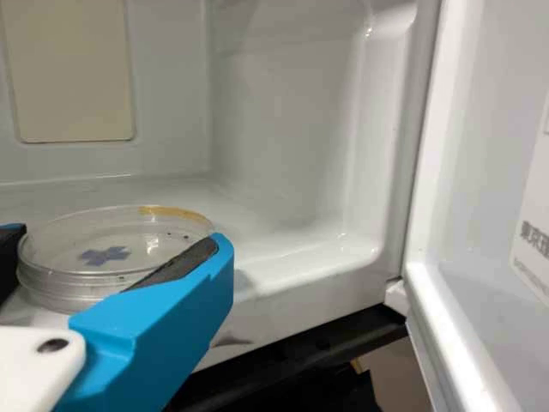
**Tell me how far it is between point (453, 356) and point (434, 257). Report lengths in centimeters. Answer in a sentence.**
My estimate is 6.1 cm.

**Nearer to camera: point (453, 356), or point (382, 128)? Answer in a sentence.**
Point (453, 356) is closest.

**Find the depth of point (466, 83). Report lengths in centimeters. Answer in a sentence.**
I'd say 16.6 cm.

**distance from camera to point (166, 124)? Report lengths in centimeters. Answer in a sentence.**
It's about 38.4 cm away.

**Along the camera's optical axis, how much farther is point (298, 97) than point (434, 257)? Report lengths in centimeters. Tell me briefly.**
by 8.6 cm

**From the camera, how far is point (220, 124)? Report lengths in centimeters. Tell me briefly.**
Somewhere near 38.4 cm.

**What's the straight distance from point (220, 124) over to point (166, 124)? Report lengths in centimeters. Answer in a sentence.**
My estimate is 5.3 cm.

